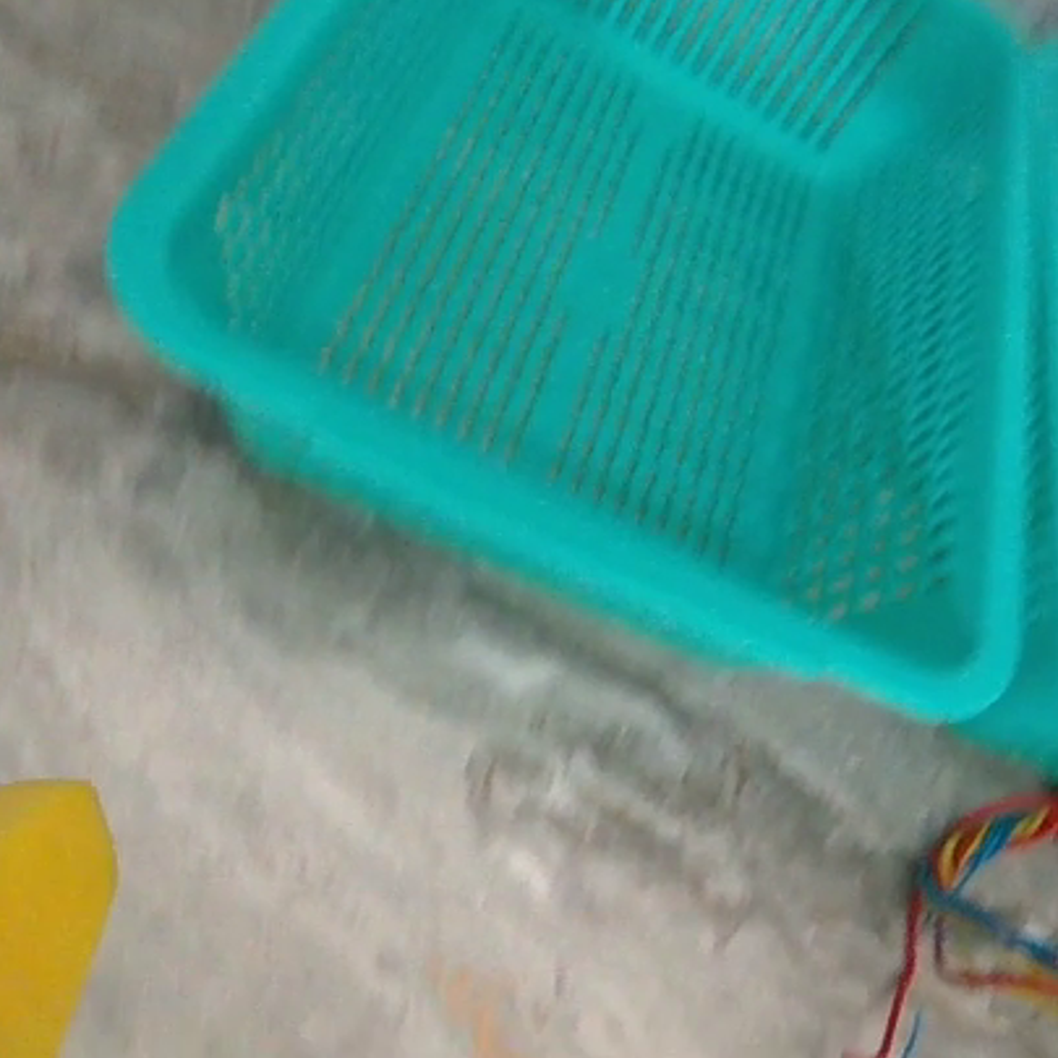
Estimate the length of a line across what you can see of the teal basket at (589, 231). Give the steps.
Actual span ≈ 26.4 cm
Edges: (249, 43), (1027, 375)
Span in pixels = √((1027 − 249)² + (375 − 43)²) = 846 px
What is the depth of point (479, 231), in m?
0.409
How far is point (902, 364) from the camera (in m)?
0.395
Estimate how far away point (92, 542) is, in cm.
30.0
